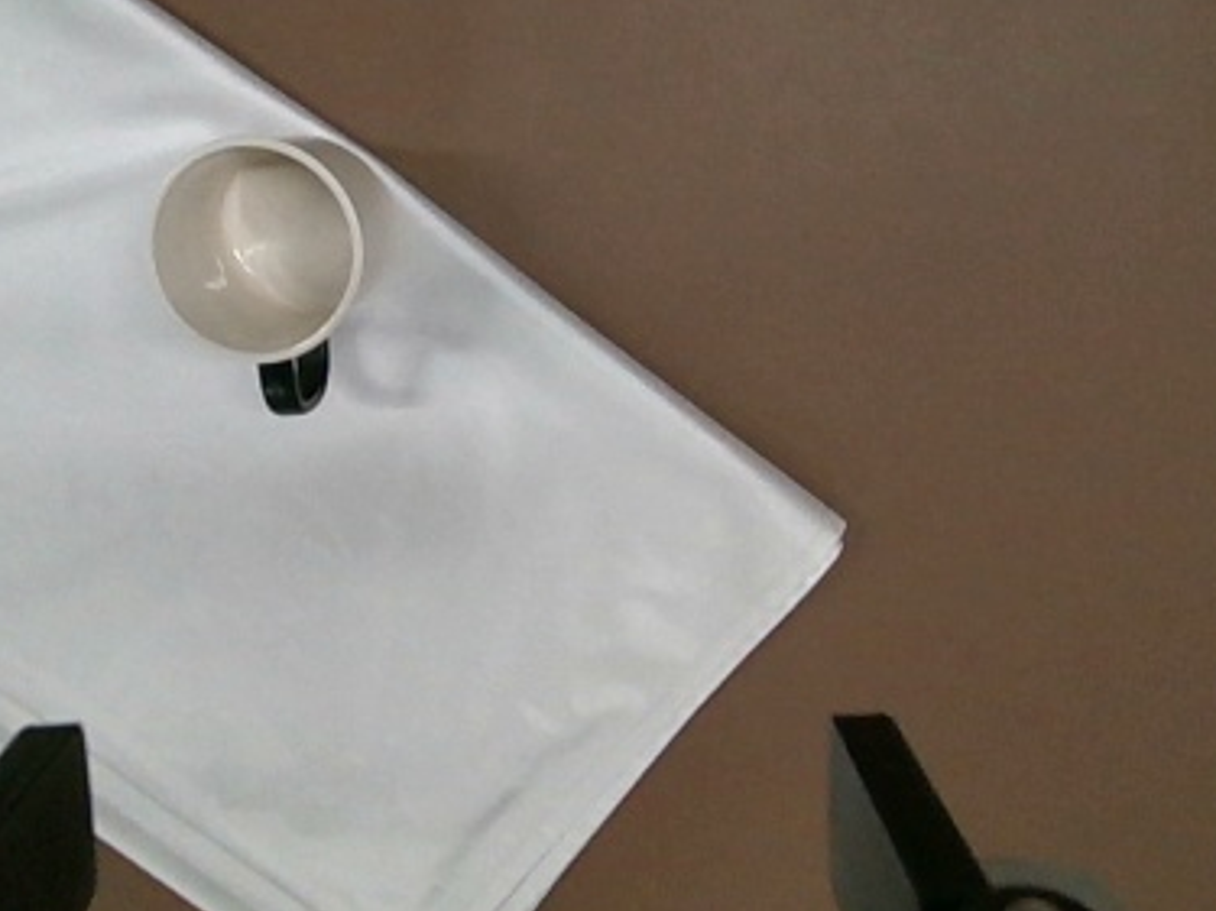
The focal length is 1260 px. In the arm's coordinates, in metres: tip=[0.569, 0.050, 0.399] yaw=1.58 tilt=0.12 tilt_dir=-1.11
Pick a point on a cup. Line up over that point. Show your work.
Cup: at (261, 228)
Where the gripper would land: (607, 277)
Offset right in the picture ≈ -0.142 m
Offset up in the picture ≈ 0.022 m
Picture right, in the arm's axes = (cos(yaw), sin(yaw)) = (cos(1.58), sin(1.58)) = (-0.009, 1.000)
Picture up, in the arm's axes = (-sin(yaw), cos(yaw)) = (-1.000, -0.009)
Move = offset right * picture right + offset up * picture up = -0.142 * (-0.009, 1.000) + 0.022 * (-1.000, -0.009) = (-0.021, -0.142) m
Target = tip + move = (0.569, 0.050) + (-0.021, -0.142) = (0.548, -0.092) m
Distance to move = sqrt((-0.021)^2 + (-0.142)^2) = 0.144 m
Lined up before the move (within 0.02 m)? 0.144 >= 0.02, so no
